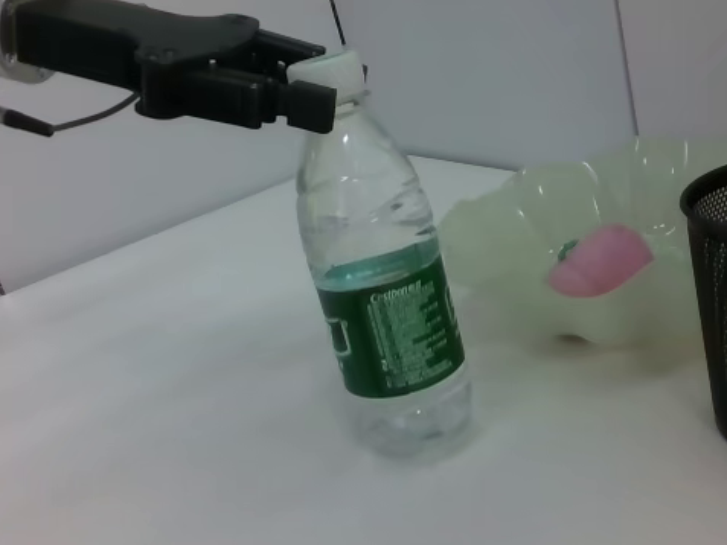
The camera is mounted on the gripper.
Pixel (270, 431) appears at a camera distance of 0.494 metres.
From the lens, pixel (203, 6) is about 0.881 metres away.
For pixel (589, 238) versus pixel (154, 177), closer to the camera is pixel (589, 238).
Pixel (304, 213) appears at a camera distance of 0.396 metres.
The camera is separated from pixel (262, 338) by 0.613 metres.
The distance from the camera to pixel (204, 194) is 0.929 metres.
